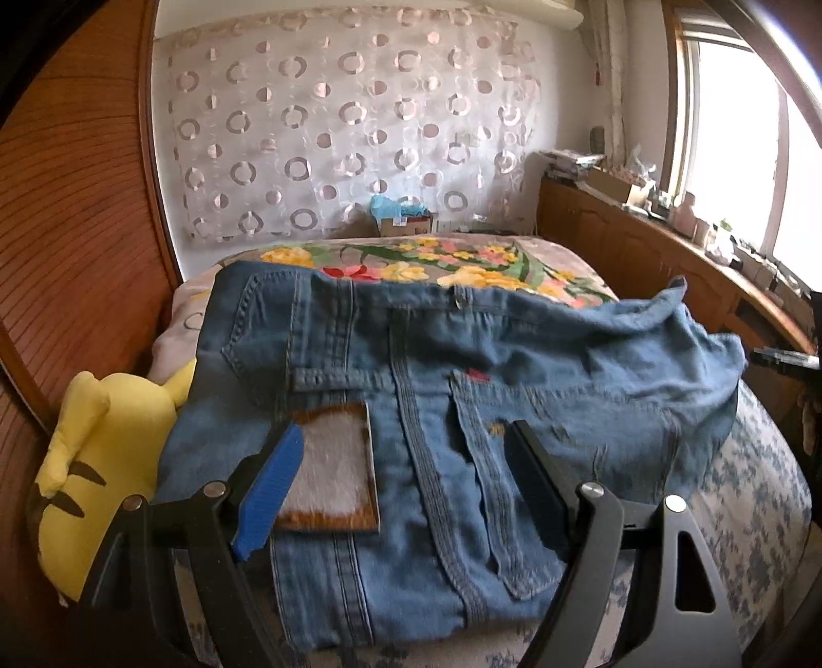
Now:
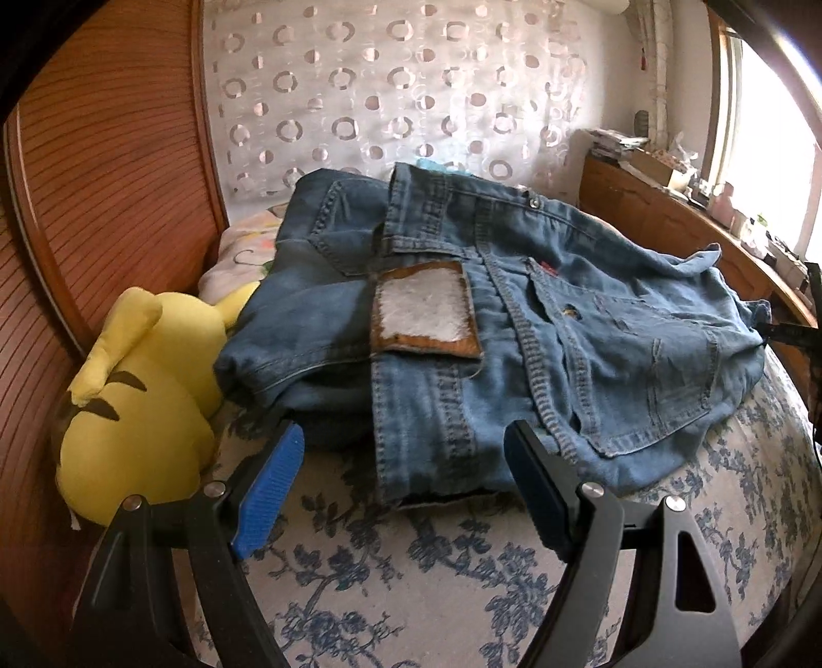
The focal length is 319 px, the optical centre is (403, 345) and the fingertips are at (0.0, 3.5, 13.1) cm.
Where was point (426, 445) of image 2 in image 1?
[324, 615]
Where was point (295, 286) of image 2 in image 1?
[207, 425]
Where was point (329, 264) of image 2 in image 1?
[242, 390]
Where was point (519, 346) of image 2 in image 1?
[423, 507]
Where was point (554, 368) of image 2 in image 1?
[465, 521]
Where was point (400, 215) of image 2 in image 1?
[302, 343]
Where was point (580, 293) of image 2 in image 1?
[516, 396]
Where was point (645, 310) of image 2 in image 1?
[594, 398]
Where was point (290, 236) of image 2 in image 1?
[209, 344]
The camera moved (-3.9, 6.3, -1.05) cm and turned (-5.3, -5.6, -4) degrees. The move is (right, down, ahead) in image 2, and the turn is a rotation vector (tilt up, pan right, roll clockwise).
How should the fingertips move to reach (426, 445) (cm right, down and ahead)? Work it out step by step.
In image 1: (324, 615)
Lens distortion: too large to triangulate
Depth by eye ≈ 11.9 cm
Right of the camera ≈ 0.9 cm
Down from the camera ≈ 3.9 cm
From the fingertips = (right, down, depth) − fingertips = (0.9, 3.9, 11.9) − (0.0, 3.5, 13.1) = (0.9, 0.4, -1.2) cm
Would the fingertips close on that exact spot? yes
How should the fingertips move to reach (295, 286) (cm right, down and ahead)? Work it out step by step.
In image 1: (207, 425)
Lens distortion: too large to triangulate
Depth by eye ≈ 18.4 cm
Right of the camera ≈ -6.6 cm
Down from the camera ≈ -3.6 cm
From the fingertips = (right, down, depth) − fingertips = (-6.6, -3.6, 18.4) − (0.0, 3.5, 13.1) = (-6.6, -7.1, 5.3) cm
Would the fingertips close on that exact spot? no
